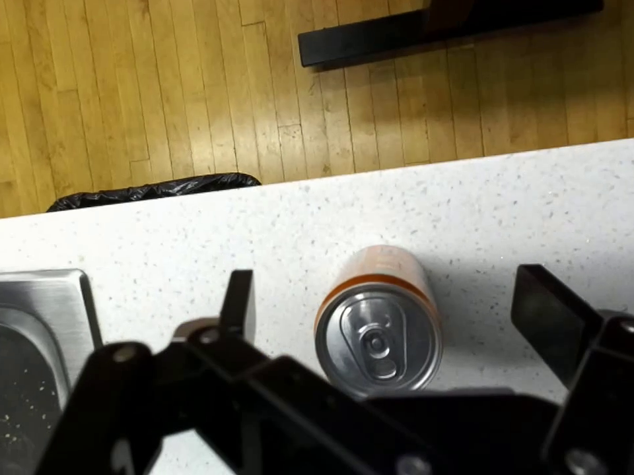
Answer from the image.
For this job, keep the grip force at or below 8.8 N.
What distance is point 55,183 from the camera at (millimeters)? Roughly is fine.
Point 55,183 sits about 1252 millimetres away.
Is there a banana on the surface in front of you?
No, there isn't.
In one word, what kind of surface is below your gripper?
Countertop
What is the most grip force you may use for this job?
I may use at most 8.8 N of grip force.
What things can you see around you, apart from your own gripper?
I can see a drink can on a speckled white counter, part of a metal sink, a black plastic bag, a dark object above the floor and a wooden floor.
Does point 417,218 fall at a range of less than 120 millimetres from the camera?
no
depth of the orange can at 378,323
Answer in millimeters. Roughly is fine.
It's 207 millimetres away.
